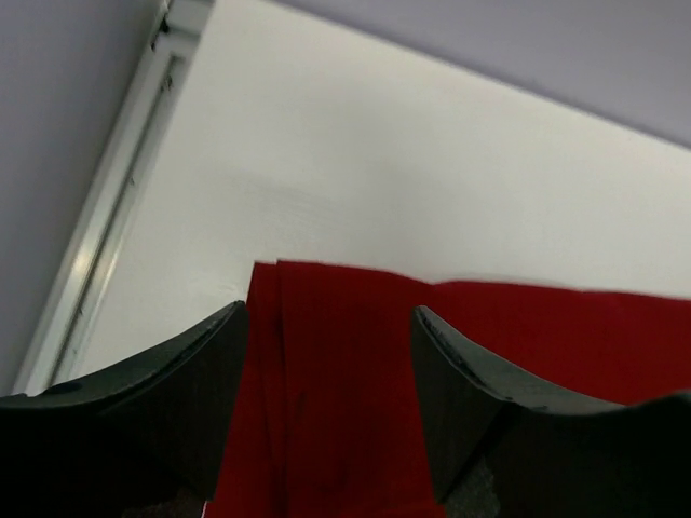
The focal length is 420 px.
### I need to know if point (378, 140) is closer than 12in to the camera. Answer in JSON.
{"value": true}

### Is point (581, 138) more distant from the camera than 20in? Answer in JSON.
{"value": false}

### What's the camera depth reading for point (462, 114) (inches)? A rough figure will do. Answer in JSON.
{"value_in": 10}

